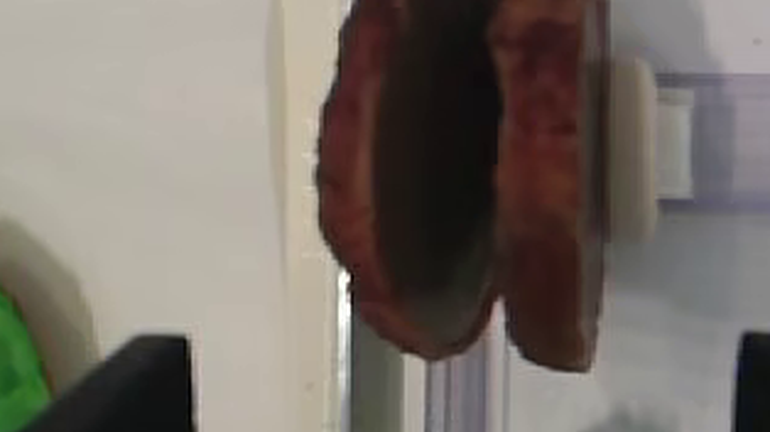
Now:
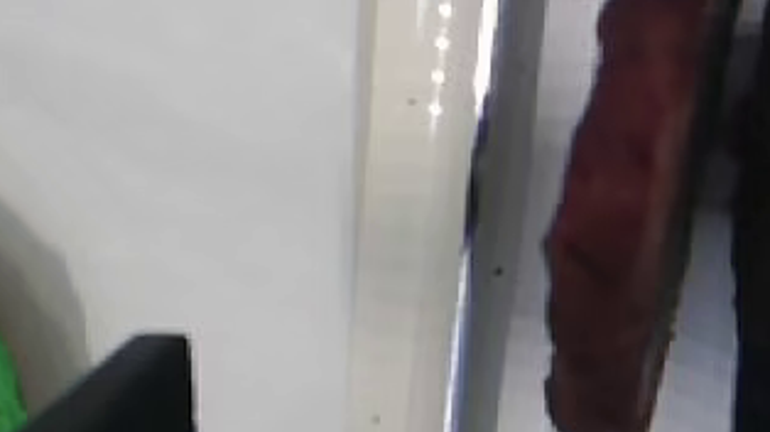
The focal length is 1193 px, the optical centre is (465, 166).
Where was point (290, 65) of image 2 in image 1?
[227, 119]
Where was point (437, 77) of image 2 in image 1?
hidden
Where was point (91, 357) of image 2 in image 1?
[99, 351]
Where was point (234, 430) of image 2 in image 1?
[202, 399]
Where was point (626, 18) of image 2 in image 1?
[352, 28]
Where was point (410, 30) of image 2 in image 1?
[310, 87]
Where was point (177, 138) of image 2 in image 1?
[151, 179]
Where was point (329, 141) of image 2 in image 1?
[258, 172]
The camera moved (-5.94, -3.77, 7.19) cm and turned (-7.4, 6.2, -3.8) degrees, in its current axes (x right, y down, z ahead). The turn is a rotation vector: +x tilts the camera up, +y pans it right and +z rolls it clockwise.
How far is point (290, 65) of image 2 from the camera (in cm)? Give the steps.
Same point in image 1: (227, 119)
Lens distortion: small
Corrected for the turn = (227, 119) rotated by (7.4, -6.2, 3.8) degrees = (94, -61)
Shift in x = 94 - 290 = -196 px
Pixels from centre = 94 - 465 = -371 px
Depth = (focal length · move right - pixels from centre · move ahead) / shift = (1193 · (-5.94) - (-371) · 7.19) / (-196) = (-7086.42 - (-2667.49)) / (-196) = -4418.93 / (-196) = 22.5 cm
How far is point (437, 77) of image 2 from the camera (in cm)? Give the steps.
Same point in image 1: hidden, so can't triangulate
Estimated depth ≈ 22.5 cm
